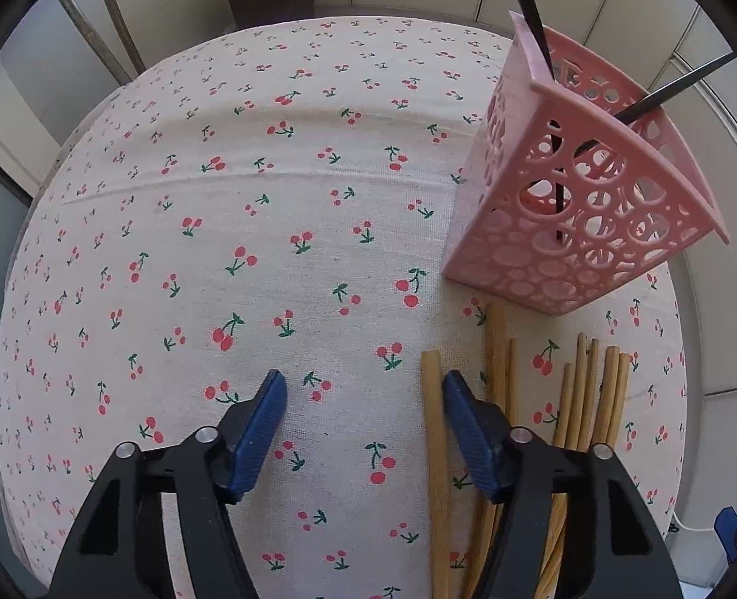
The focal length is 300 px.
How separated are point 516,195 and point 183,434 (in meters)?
0.161

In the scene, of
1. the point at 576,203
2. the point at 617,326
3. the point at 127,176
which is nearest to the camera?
the point at 576,203

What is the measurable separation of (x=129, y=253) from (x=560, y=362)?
9.75 inches

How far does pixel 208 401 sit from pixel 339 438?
0.061 metres

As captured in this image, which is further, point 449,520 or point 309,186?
point 309,186

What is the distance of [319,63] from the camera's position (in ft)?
0.594

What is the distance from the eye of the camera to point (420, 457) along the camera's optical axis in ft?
0.366

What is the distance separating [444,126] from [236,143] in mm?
131

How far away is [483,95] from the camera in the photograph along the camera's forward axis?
0.568 ft

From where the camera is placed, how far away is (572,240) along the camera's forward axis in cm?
7.7

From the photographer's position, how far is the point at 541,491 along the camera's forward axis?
53 mm

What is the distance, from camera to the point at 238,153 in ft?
0.515

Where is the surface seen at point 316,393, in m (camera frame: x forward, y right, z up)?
(0.119, -0.022, -0.039)

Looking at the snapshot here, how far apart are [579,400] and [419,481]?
0.089 metres

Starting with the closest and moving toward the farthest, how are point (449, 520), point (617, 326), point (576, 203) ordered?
point (576, 203)
point (449, 520)
point (617, 326)

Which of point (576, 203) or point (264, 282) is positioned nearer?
point (576, 203)

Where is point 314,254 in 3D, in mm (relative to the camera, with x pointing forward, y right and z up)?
(138, -25, 21)

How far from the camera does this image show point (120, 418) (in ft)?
0.353

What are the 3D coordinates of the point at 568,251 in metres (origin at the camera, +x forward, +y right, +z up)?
(0.083, 0.067, 0.016)

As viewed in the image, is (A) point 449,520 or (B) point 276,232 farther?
(B) point 276,232

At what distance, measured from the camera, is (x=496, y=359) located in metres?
0.122

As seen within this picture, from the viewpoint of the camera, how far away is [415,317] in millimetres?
130

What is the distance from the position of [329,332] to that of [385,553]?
106mm
